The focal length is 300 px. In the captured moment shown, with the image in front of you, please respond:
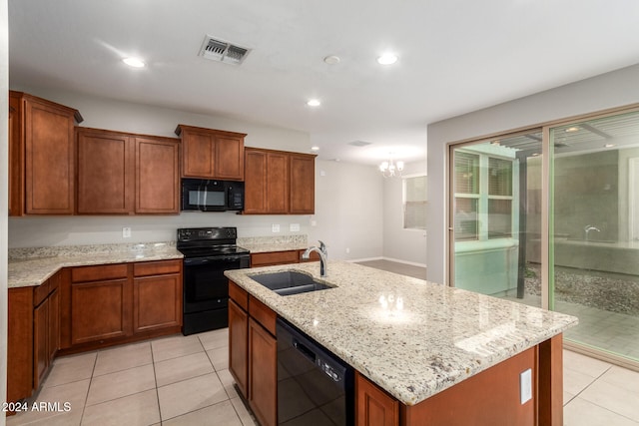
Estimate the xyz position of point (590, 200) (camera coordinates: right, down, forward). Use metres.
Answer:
(2.67, -0.13, 2.99)

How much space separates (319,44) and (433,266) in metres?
3.30

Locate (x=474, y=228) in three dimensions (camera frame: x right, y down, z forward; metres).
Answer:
(2.11, 0.22, 4.11)

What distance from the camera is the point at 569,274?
10.3 feet

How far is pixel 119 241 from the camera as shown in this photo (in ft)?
11.5

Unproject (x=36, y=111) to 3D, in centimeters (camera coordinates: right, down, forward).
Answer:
(-245, -88, 262)

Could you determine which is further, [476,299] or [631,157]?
[631,157]

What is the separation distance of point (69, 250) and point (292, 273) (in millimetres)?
2626

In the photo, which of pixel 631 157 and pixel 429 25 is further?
pixel 631 157

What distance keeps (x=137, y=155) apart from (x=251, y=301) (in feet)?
8.23

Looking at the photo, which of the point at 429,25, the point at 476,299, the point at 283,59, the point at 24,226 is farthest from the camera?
the point at 24,226

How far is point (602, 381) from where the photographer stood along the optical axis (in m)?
2.51

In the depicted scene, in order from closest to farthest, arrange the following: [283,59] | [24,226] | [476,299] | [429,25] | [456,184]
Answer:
1. [476,299]
2. [429,25]
3. [283,59]
4. [24,226]
5. [456,184]

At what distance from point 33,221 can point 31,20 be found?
201 cm

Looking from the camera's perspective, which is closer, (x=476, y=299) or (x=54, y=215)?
(x=476, y=299)

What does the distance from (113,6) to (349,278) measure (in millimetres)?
2312

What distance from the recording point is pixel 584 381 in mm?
2508

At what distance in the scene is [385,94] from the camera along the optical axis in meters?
3.27

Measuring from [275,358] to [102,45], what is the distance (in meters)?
2.60

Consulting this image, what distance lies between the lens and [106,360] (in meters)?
2.82

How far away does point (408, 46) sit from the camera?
7.63ft

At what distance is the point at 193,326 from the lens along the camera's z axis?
337cm

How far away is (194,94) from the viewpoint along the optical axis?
326 centimetres
